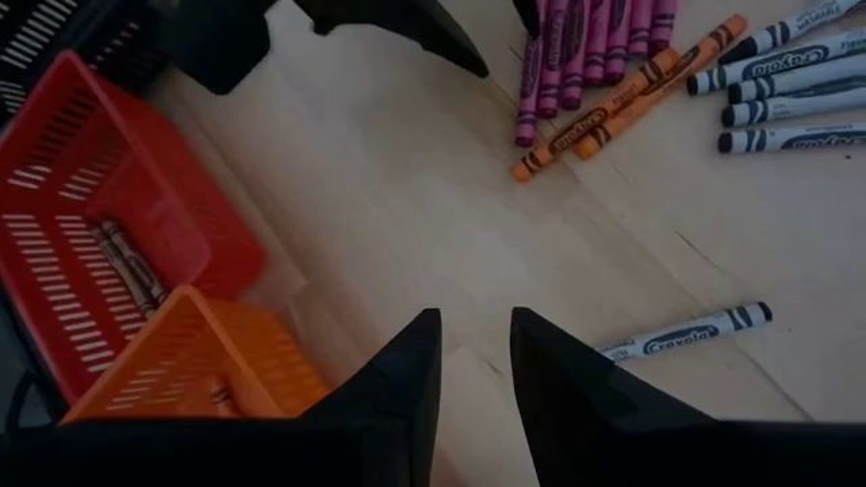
**Align with the grey-white crayon at pixel 740,318: left or right?**
right

**Align with the red basket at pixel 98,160: left or right?**
left

**Align with the brown-orange crayon stick at pixel 659,65: left or right?**
right

**Align with the magenta crayon at pixel 573,34: left or right?**
right

**If we only count the gripper's forward direction, how far is the brown-orange crayon stick at pixel 659,65 from the fingertips?**
about 102 millimetres

**what's the forward distance to the grey-white crayon at pixel 740,318 from the fingertips along the gripper's axis**
about 58 millimetres

**What's the camera's distance to the red basket?**
about 276 millimetres

